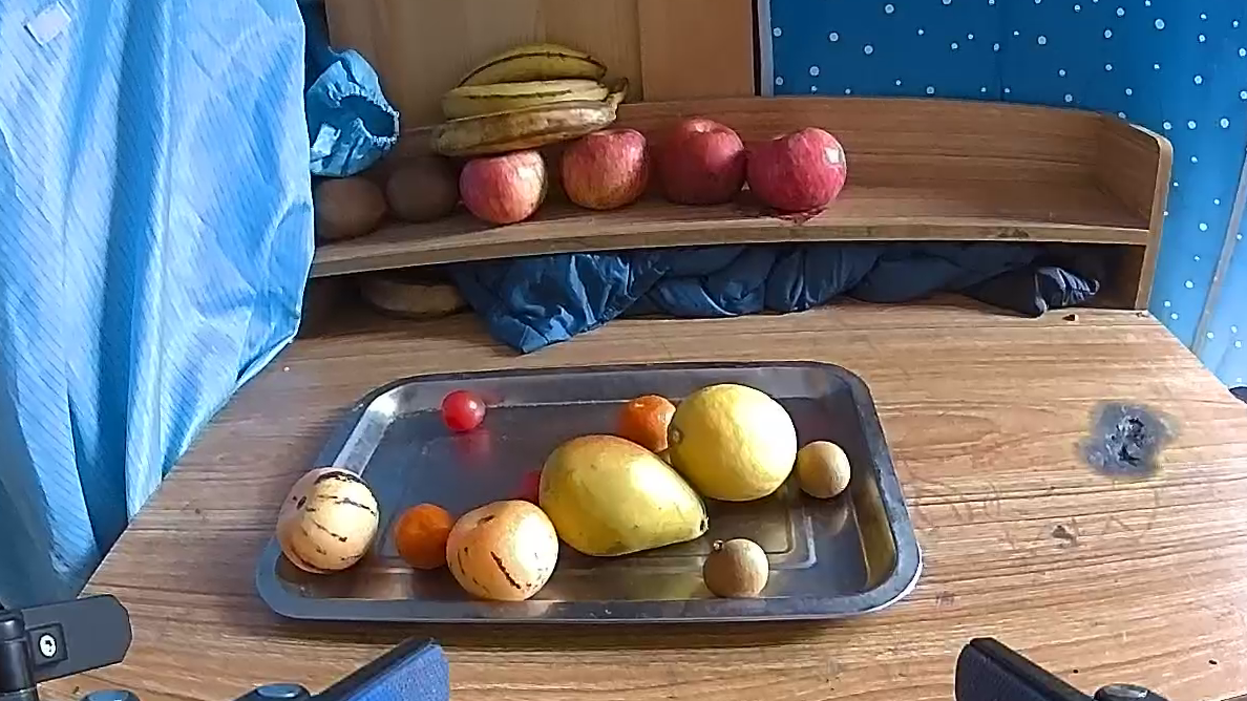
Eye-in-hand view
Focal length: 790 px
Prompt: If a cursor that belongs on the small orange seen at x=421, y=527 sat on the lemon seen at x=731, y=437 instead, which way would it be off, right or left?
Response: right

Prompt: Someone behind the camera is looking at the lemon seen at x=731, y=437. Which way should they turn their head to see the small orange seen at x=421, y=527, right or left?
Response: left

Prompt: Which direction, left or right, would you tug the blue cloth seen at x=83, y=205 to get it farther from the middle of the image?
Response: left

